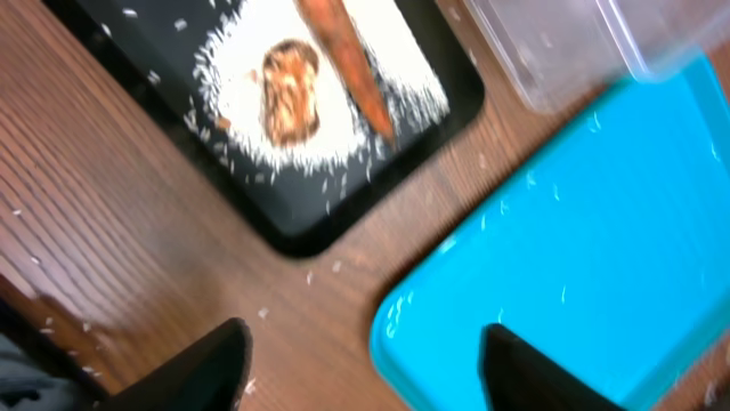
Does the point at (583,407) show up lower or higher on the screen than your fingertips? lower
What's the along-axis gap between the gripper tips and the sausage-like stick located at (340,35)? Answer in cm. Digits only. 21.5
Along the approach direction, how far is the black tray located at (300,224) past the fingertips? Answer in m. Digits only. 0.173
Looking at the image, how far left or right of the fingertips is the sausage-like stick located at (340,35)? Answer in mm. left: 18
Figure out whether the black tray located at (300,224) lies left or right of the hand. left
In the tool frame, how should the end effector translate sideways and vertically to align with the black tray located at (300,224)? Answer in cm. left: 4.9 / down: 6.2
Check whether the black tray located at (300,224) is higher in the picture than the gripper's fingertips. yes
